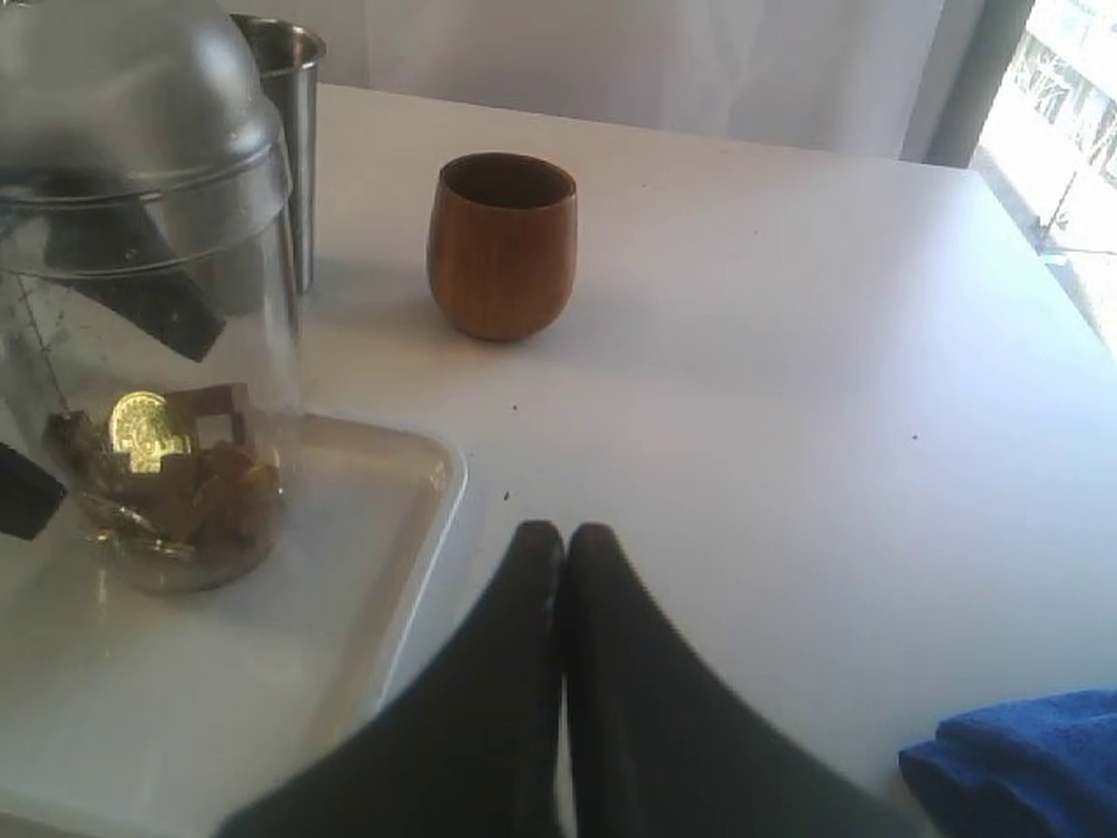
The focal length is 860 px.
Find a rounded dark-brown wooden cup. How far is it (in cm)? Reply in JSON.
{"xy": [503, 245], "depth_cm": 39.5}
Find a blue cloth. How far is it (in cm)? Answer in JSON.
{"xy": [1021, 769], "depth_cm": 24.0}
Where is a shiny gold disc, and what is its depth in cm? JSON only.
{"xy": [145, 428], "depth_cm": 26.3}
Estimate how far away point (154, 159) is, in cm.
21.5
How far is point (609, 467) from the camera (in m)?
0.371
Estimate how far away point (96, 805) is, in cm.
23.9
